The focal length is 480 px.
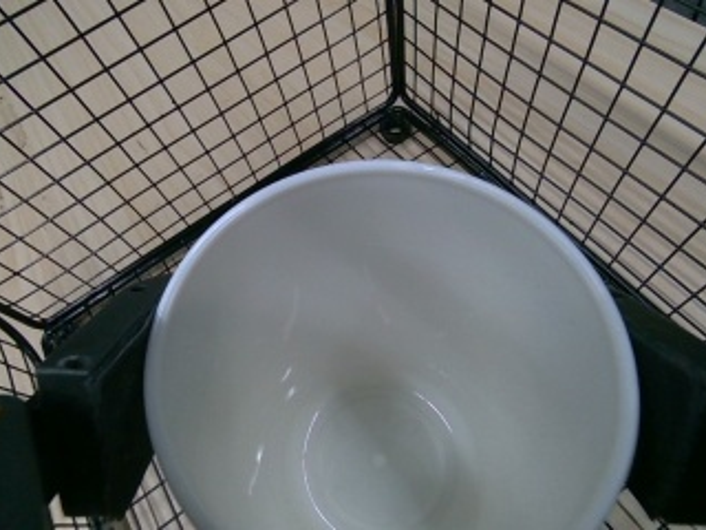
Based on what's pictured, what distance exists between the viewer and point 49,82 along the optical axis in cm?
29.1

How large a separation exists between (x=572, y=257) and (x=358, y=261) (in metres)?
0.038

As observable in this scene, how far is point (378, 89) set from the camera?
0.253 meters

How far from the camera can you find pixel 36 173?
10.09 inches

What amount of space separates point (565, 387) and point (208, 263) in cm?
6.1

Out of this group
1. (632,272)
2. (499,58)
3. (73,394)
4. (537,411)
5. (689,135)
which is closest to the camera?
(73,394)

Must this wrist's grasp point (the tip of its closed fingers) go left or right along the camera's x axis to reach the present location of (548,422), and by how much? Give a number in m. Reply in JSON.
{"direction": "right", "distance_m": 0.032}

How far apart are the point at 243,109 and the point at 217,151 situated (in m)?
0.031

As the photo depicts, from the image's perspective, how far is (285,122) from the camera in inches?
9.87

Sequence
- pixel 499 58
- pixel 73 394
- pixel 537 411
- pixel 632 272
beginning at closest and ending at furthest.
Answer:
pixel 73 394 → pixel 537 411 → pixel 632 272 → pixel 499 58

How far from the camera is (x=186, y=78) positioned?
0.277 metres

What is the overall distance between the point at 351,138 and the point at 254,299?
16.0 centimetres

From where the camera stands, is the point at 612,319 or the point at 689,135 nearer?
the point at 612,319

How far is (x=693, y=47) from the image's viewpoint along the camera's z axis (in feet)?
0.790

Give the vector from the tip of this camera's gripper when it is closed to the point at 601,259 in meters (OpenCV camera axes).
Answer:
(0.096, -0.009, 0.082)

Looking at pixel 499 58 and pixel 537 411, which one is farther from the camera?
pixel 499 58

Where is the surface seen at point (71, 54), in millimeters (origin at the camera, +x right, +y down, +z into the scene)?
(-186, -139, 302)

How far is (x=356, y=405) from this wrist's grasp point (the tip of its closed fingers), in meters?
0.036

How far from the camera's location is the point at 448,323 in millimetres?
101

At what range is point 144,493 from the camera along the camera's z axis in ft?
0.564

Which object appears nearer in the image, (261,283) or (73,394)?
(73,394)

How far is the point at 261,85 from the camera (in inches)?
10.48

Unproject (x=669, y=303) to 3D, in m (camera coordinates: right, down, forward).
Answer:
(0.115, 0.014, 0.182)

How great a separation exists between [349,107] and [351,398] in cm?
16.8

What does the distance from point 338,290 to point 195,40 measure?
25.9 centimetres

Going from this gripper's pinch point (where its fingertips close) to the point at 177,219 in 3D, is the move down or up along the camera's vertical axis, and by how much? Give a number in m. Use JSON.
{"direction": "up", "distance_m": 0.029}

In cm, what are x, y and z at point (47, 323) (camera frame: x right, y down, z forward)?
(-13.4, 2.6, 20.1)
